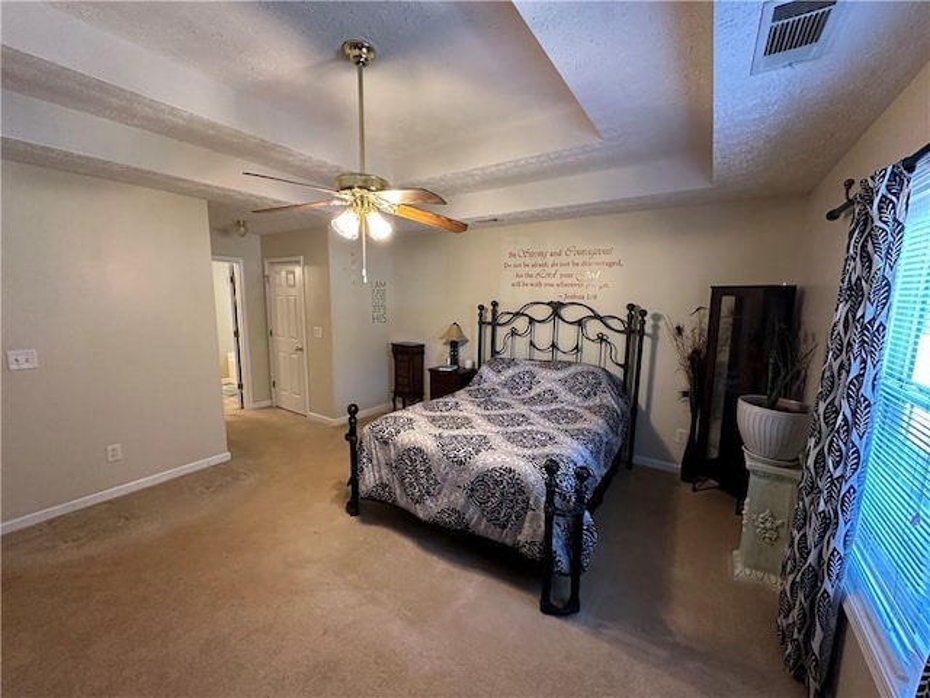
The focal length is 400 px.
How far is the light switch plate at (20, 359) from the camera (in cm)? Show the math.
Opposite edges: (6, 360), (38, 357)
True size ≈ 19.9 cm
Apparent size = √((38 - 6)² + (360 - 357)²) = 32 px
Depth = focal length × true size / apparent size = 400 × 19.9 / 32 = 248.7 cm
